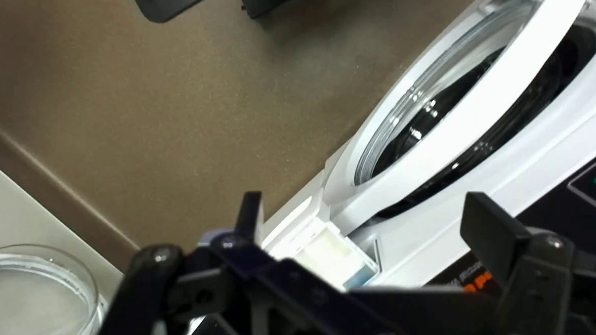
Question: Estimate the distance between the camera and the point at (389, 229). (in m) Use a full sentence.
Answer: The camera is separated from the point at (389, 229) by 0.504 metres.

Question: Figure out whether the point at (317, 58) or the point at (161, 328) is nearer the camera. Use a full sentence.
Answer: The point at (161, 328) and the point at (317, 58) differ in depth, and the closer of them is the point at (161, 328).

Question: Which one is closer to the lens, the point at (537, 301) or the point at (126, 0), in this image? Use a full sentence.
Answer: Comparing how far the point at (537, 301) and the point at (126, 0) are from the camera, the nearer is the point at (537, 301).

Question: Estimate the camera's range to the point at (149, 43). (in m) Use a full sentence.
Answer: The distance between the lens and the point at (149, 43) is 1.197 metres.

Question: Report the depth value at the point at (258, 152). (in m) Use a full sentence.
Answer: The camera is separated from the point at (258, 152) by 1.268 metres.

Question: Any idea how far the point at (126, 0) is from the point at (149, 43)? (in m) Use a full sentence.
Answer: The estimated distance from the point at (149, 43) to the point at (126, 0) is 0.143 metres.

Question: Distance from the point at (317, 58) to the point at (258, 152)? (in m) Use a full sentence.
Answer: The real-world distance between the point at (258, 152) and the point at (317, 58) is approximately 0.364 metres.

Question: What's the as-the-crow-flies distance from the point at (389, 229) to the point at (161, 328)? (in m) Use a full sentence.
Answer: The distance of the point at (389, 229) from the point at (161, 328) is about 0.450 metres.

